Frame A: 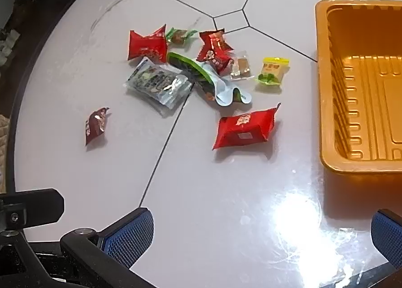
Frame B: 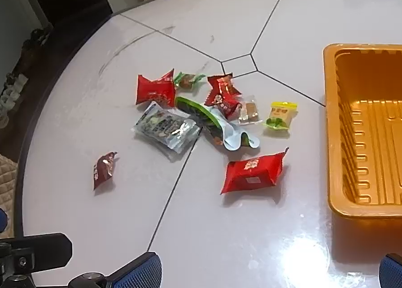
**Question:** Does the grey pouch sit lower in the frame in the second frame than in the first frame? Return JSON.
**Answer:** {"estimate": "yes"}

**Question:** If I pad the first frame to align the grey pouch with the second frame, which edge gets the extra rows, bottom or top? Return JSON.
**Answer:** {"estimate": "top"}

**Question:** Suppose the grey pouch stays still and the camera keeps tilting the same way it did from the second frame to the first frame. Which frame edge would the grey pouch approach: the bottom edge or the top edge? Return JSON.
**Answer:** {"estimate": "the top edge"}

